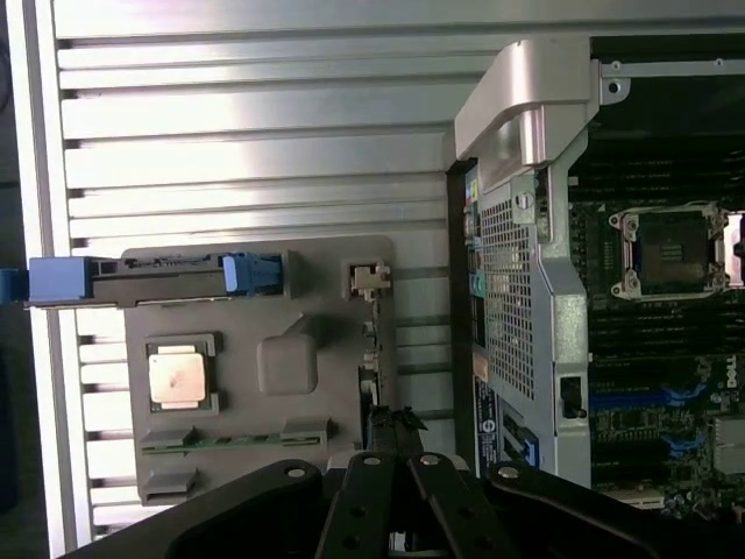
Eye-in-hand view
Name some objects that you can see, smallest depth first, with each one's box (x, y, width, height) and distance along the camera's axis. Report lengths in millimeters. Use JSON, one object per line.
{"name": "black and blue bracket", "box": [0, 253, 286, 56], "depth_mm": 215}
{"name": "silver computer case", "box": [455, 37, 144, 449], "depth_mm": 222}
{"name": "computer motherboard", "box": [569, 134, 176, 385], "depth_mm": 365}

